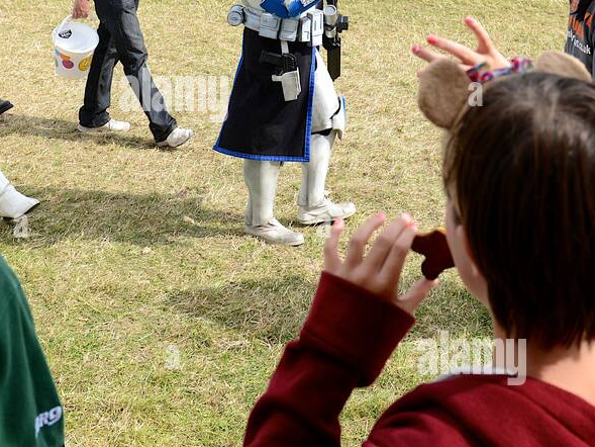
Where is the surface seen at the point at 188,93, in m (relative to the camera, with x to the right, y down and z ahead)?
(-0.83, -0.99, 7.80)

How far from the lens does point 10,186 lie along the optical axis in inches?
217

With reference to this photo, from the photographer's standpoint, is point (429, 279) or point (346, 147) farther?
point (346, 147)

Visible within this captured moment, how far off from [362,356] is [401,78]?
7.00 m

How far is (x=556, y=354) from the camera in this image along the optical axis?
1.29m

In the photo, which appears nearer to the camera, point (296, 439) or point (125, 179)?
point (296, 439)

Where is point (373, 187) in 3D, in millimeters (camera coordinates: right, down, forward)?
(443, -216, 6217)

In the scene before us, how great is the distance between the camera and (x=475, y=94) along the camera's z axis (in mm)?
1335

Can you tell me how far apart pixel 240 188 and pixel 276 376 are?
477 centimetres

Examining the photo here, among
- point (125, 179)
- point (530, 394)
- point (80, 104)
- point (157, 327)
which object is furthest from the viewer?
point (80, 104)

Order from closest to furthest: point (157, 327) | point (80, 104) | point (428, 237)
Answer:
1. point (428, 237)
2. point (157, 327)
3. point (80, 104)

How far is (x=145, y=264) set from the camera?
17.0 feet

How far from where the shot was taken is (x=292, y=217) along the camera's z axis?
5775 millimetres

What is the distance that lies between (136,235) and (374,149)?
1962mm

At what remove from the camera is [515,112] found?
1220 mm

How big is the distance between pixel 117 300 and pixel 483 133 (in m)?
3.75

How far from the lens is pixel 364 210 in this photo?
19.4ft

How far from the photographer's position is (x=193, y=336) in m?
4.56

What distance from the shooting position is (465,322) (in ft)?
15.7

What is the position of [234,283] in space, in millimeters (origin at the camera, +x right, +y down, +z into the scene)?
(-305, 289, 5018)

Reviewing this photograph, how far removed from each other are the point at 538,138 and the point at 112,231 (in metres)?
4.51

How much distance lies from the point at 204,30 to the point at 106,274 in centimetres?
474

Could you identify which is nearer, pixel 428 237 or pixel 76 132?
pixel 428 237
